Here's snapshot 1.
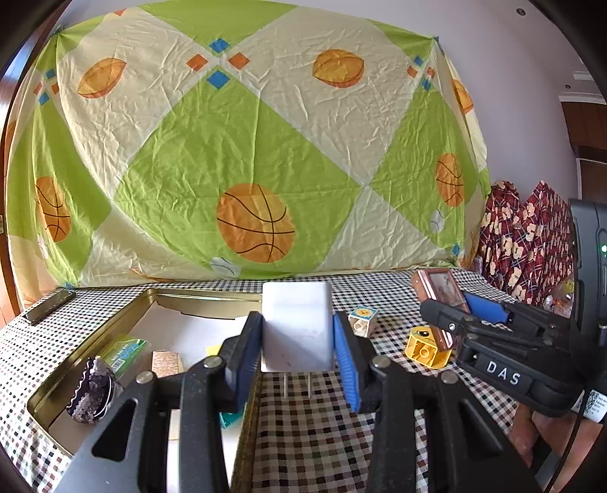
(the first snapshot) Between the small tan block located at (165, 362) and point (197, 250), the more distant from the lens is point (197, 250).
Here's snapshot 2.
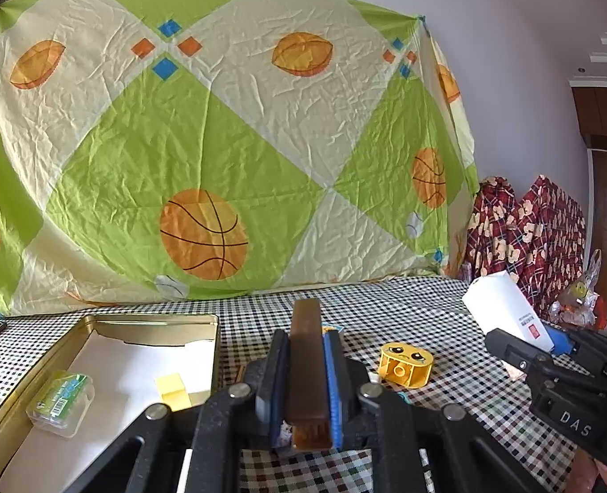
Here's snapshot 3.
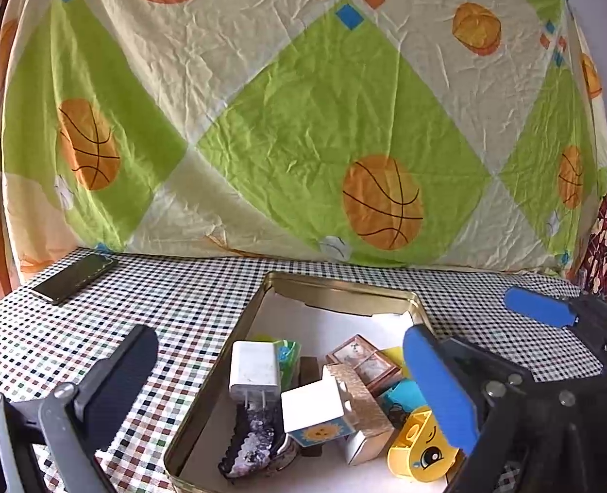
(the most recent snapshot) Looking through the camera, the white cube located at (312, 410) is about 163mm away.
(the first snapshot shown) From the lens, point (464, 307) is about 156mm away.
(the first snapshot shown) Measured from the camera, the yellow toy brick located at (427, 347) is 232mm away.
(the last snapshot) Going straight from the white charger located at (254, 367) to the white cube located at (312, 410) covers 64mm.
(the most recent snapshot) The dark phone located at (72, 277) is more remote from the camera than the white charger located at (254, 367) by 152mm.
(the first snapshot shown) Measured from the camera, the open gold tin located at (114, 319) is 219mm away.
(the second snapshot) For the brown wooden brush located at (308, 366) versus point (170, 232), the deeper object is point (170, 232).
